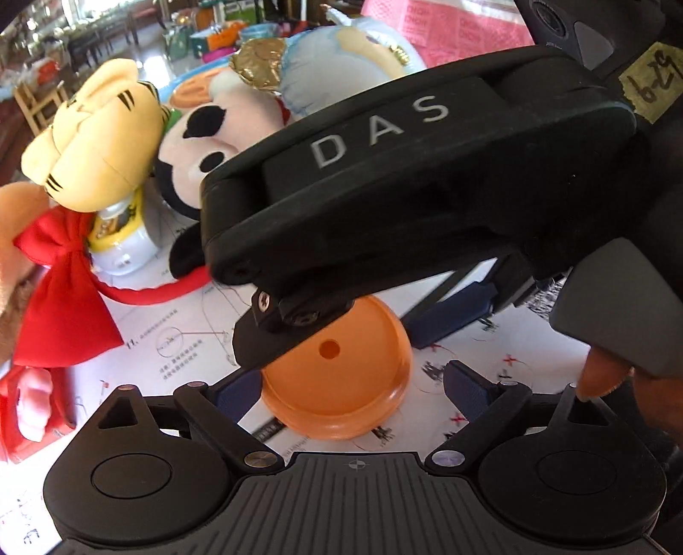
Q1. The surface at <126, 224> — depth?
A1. Estimated at 18.6 cm.

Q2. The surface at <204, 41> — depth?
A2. Estimated at 153.5 cm.

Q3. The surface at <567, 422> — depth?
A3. Estimated at 6.4 cm.

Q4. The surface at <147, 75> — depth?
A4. Estimated at 170.1 cm.

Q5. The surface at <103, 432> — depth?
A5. Estimated at 5.6 cm.

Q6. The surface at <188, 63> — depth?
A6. Estimated at 170.2 cm.

